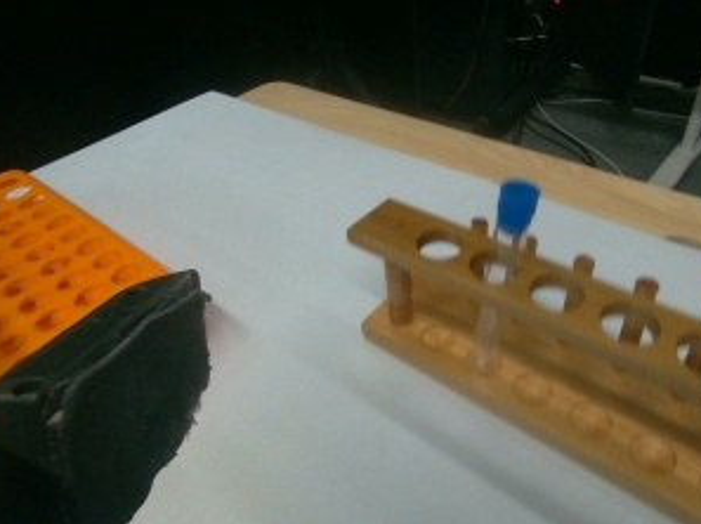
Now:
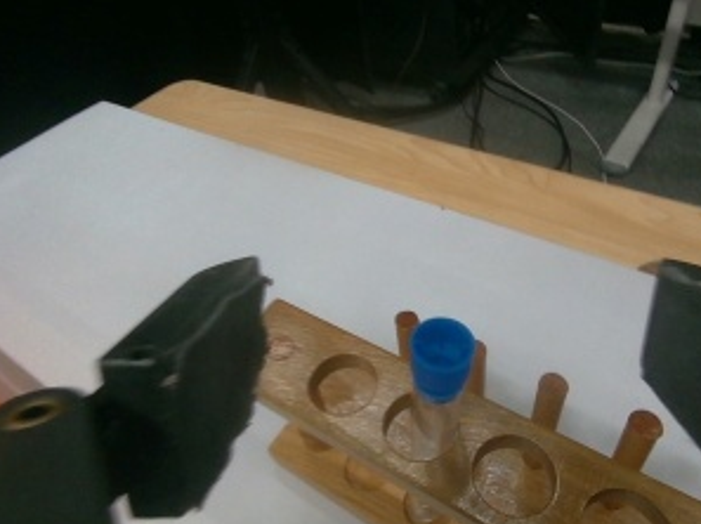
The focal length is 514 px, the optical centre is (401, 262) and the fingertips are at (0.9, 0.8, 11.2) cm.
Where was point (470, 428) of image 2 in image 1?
[528, 269]
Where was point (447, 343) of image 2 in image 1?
[524, 195]
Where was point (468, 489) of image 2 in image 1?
[525, 298]
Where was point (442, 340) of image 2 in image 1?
[519, 191]
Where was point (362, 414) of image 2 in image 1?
[452, 260]
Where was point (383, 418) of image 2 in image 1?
[468, 262]
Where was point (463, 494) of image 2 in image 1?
[522, 300]
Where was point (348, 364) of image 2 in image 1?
[440, 237]
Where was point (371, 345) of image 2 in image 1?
[457, 227]
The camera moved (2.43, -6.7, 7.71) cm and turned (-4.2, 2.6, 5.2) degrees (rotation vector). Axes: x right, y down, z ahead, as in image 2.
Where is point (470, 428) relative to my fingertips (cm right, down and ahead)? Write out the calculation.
Match in image 1: (528, 269)
Lens distortion: small
With the camera's turn undone = (528, 269) rotated by (4.2, -2.6, -5.2) degrees = (502, 221)
Parallax in y = 221 - 428 = -207 px
Pixels from centre = 221 - 262 = -41 px
Depth = (focal length * move down - pixels from centre * move ahead) / parallax = (514 * (-6.7) - (-41) * 7.71) / (-207) = (-3443.8 - (-316.11)) / (-207) = -3127.69 / (-207) = 15.1 cm
Right of the camera = (x - centre x) * depth / focal length = (470 - 401) * 15.1 / 514 = 2.0 cm
Down from the camera = (y - centre y) * depth / focal length = (428 - 262) * 15.1 / 514 = 4.9 cm
From the fingertips = (right, down, depth) - fingertips = (2.0, 4.9, 15.1) - (0.9, 0.8, 11.2) = (1.1, 4.1, 3.9) cm
If I closed now, would that point be between the fingertips? no
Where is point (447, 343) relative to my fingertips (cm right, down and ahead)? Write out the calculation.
Match in image 1: (524, 195)
Lens distortion: small
With the camera's turn undone = (524, 195) rotated by (4.2, -2.6, -5.2) degrees = (493, 147)
Parallax in y = 147 - 343 = -196 px
Pixels from centre = 147 - 262 = -115 px
Depth = (focal length * move down - pixels from centre * move ahead) / parallax = (514 * (-6.7) - (-115) * 7.71) / (-196) = (-3443.8 - (-886.65)) / (-196) = -2557.15 / (-196) = 13.0 cm
Right of the camera = (x - centre x) * depth / focal length = (447 - 401) * 13.0 / 514 = 1.2 cm
Down from the camera = (y - centre y) * depth / focal length = (343 - 262) * 13.0 / 514 = 2.0 cm
From the fingertips = (right, down, depth) - fingertips = (1.2, 2.0, 13.0) - (0.9, 0.8, 11.2) = (0.3, 1.2, 1.8) cm
If I closed now, would that point be between the fingertips? maybe
